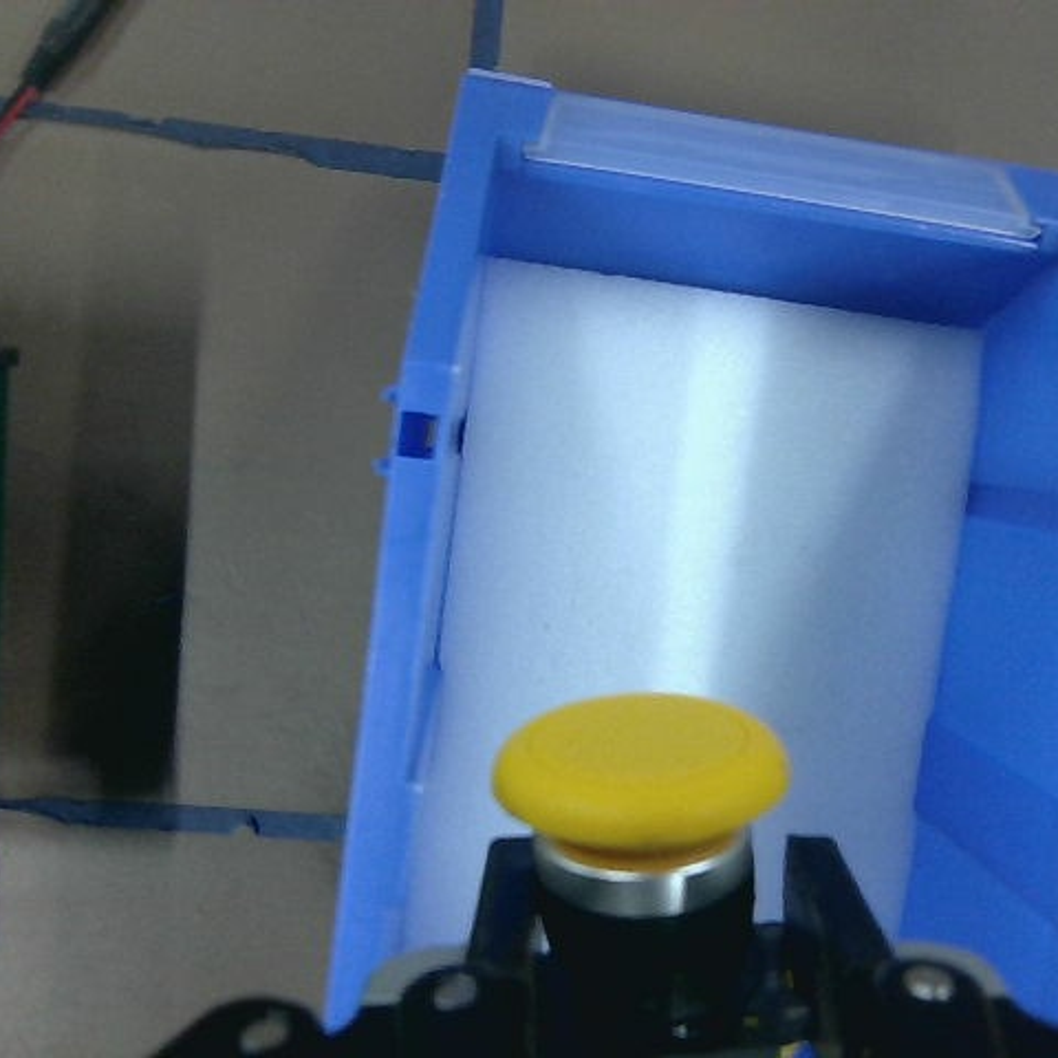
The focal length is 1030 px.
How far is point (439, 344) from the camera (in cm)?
23.3
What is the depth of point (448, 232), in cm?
26.0
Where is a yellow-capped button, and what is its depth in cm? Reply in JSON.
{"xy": [629, 776], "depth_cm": 13.9}
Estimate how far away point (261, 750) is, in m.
0.372
